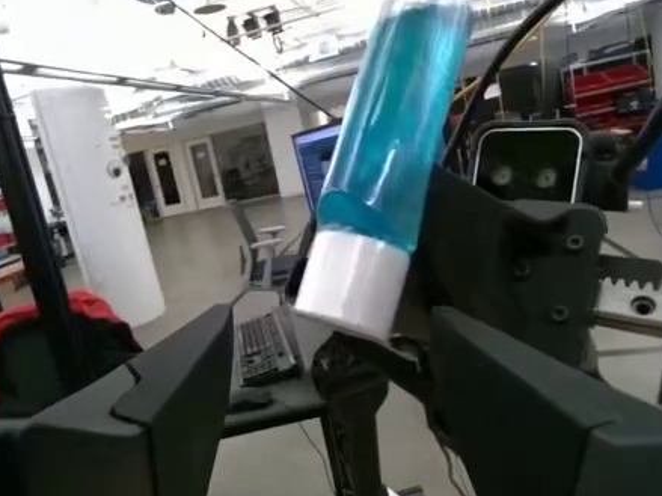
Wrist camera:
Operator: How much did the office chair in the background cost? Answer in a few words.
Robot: Can't tell from the photo.
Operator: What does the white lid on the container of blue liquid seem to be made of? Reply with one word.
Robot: Plastic
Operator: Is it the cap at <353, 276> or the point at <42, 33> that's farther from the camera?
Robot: point at <42, 33>
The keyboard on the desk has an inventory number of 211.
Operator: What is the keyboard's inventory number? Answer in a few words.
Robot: Inventory number 211
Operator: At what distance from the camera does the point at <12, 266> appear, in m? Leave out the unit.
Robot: 3.39
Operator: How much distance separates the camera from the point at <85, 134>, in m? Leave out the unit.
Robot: 4.16
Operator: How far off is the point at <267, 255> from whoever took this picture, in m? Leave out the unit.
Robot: 3.77
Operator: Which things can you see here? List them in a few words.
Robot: Bottle, keyboard, desk, office chair, monitor, pillar, doors
